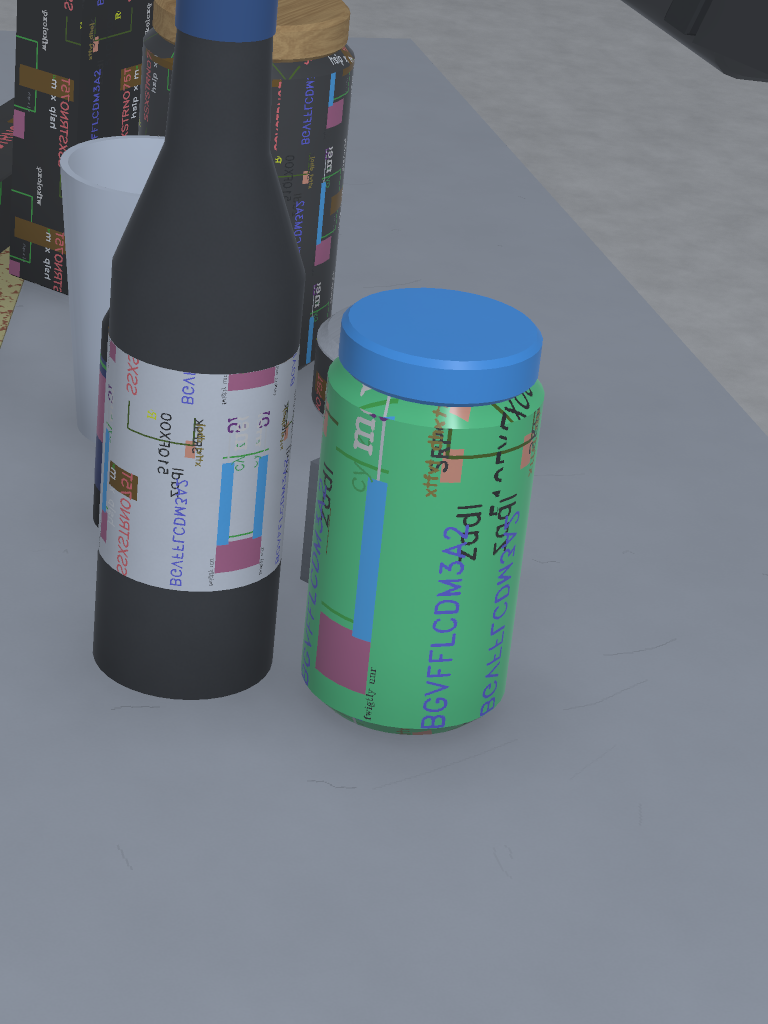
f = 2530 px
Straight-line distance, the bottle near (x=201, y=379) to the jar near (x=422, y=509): 7.8 centimetres.
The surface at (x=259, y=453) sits 78.6 centimetres from the camera.
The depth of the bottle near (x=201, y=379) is 76.6 centimetres.
